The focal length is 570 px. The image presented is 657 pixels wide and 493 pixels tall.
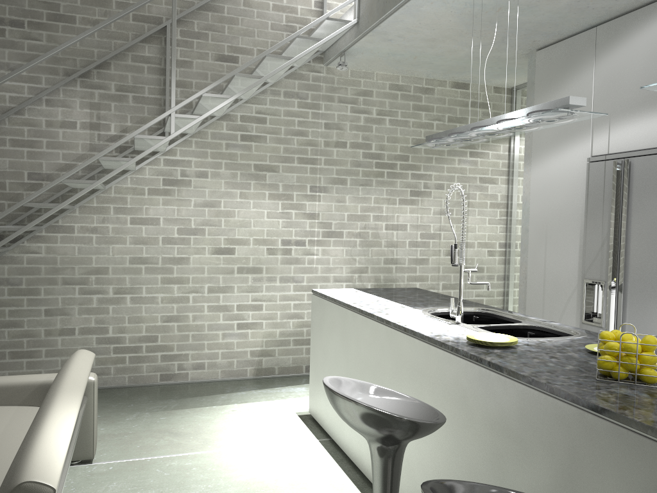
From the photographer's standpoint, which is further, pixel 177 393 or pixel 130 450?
pixel 177 393

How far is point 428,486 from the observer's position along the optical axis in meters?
1.29

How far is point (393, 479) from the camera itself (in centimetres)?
201

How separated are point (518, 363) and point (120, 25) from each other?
172 inches

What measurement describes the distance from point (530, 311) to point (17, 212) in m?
4.36

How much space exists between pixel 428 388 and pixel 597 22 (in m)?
3.12

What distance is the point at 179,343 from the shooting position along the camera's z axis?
515 cm

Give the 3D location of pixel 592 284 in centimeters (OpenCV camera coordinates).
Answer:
(195, 28, 421)

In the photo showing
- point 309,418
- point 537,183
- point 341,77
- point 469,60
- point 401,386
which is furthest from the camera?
point 341,77

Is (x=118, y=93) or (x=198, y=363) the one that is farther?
(x=198, y=363)

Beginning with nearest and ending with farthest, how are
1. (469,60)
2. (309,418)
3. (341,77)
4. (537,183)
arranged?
(309,418), (537,183), (469,60), (341,77)

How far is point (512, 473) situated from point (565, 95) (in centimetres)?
337

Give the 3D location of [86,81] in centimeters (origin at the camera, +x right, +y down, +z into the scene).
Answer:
(-204, -139, 480)

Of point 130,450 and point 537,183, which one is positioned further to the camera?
point 537,183

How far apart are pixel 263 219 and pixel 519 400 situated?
3.67 metres

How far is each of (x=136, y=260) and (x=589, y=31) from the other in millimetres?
4097

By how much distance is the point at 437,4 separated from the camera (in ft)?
12.8

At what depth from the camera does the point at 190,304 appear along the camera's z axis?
517 cm

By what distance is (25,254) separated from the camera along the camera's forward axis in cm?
472

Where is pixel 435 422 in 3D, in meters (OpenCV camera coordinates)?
(0.36, 0.58, 1.89)

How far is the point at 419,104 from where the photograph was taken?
5.81m

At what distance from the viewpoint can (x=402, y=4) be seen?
3905 millimetres

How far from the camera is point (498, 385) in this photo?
6.96ft
